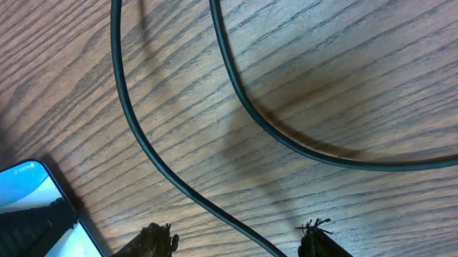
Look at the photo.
| the phone at (22, 188) approach depth from the jaw tips | 8.9 centimeters |
| the phone at (22, 188) left-right offset from the fingertips | left by 16.3 centimeters |
